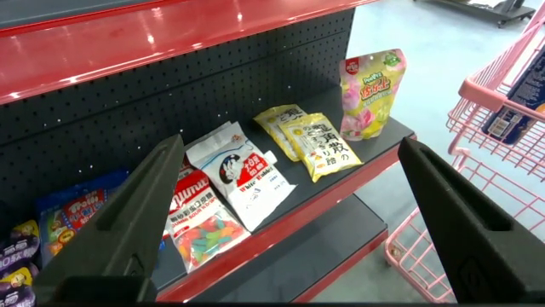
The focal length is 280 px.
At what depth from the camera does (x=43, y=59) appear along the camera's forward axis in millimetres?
175

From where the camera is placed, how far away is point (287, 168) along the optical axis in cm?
62.0

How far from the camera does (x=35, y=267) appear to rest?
0.458 metres

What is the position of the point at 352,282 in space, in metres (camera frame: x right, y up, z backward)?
(0.262, -0.395, -0.911)

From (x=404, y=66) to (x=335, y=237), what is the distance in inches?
21.63

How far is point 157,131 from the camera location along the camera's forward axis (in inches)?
23.64

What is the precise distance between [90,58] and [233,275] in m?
0.762

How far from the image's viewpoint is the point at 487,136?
1.747ft

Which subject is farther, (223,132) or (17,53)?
(223,132)

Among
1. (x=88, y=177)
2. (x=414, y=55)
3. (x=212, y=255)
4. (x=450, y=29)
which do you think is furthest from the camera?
(x=450, y=29)

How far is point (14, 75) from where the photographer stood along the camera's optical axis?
0.170 m

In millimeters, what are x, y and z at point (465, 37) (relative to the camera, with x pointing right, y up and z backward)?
(1513, 968, -2153)

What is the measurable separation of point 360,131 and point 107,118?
21.30 inches

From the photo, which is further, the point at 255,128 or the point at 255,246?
the point at 255,128

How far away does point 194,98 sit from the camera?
60.7cm

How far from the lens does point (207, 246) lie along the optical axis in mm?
485

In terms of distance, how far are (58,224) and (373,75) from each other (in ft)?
2.283

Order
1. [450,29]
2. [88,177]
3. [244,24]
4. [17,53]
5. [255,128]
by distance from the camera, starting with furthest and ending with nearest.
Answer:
[450,29] → [255,128] → [88,177] → [244,24] → [17,53]

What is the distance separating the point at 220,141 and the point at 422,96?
1526mm

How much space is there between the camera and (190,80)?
57.7 cm

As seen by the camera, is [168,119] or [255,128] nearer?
[168,119]

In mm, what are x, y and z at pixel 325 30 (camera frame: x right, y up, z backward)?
(138, 335, -708)

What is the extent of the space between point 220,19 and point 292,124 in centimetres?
47.2
